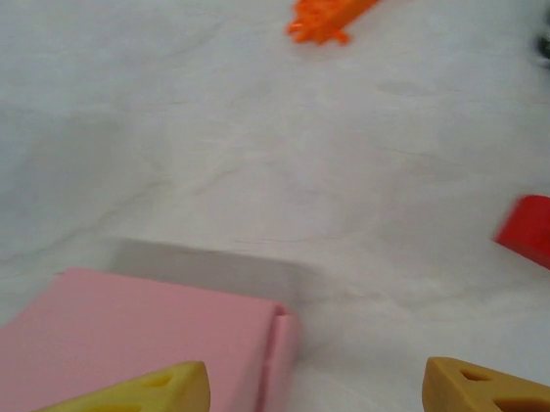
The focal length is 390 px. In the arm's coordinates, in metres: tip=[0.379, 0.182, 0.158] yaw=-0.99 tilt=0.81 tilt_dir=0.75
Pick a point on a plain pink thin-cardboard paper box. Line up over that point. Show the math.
Plain pink thin-cardboard paper box: at (99, 330)
Where the gripper would land: (357, 375)
Error right in the image ≈ -0.129 m
Error up in the image ≈ 0.024 m
Image right, in the arm's axes = (cos(yaw), sin(yaw)) = (cos(-0.99), sin(-0.99)) = (0.549, -0.836)
Image up, in the arm's axes = (-sin(yaw), cos(yaw)) = (0.836, 0.549)
Move = error right * image right + error up * image up = -0.129 * (0.549, -0.836) + 0.024 * (0.836, 0.549) = (-0.051, 0.121) m
New position = tip + move = (0.379, 0.182) + (-0.051, 0.121) = (0.328, 0.303) m
Length of the move = sqrt((-0.051)^2 + 0.121^2) = 0.131 m
Already lined up (within 0.02 m)? 0.131 >= 0.02, so no
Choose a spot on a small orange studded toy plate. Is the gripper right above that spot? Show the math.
Small orange studded toy plate: at (320, 20)
Where the gripper would land: (357, 375)
Error right in the image ≈ -0.012 m
Error up in the image ≈ 0.251 m
Image right, in the arm's axes = (cos(yaw), sin(yaw)) = (cos(-0.99), sin(-0.99)) = (0.549, -0.836)
Image up, in the arm's axes = (-sin(yaw), cos(yaw)) = (0.836, 0.549)
Move = error right * image right + error up * image up = -0.012 * (0.549, -0.836) + 0.251 * (0.836, 0.549) = (0.203, 0.148) m
New position = tip + move = (0.379, 0.182) + (0.203, 0.148) = (0.582, 0.330) m
Length of the move = sqrt(0.203^2 + 0.148^2) = 0.251 m
Lined up (within 0.02 m)? 0.251 >= 0.02, so no
